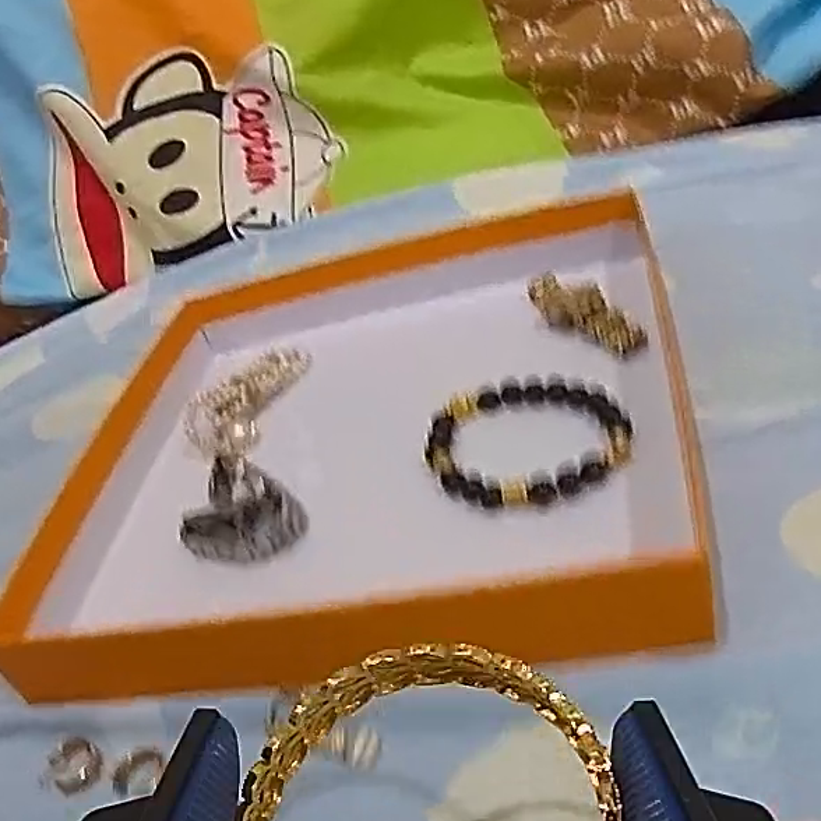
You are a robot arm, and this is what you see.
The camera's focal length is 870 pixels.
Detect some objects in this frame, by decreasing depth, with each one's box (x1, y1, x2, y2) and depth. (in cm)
- gold brooch: [528, 272, 648, 359]; 30.6 cm
- black bead bracelet: [423, 377, 633, 510]; 24.7 cm
- silver ring: [45, 736, 103, 794]; 23.2 cm

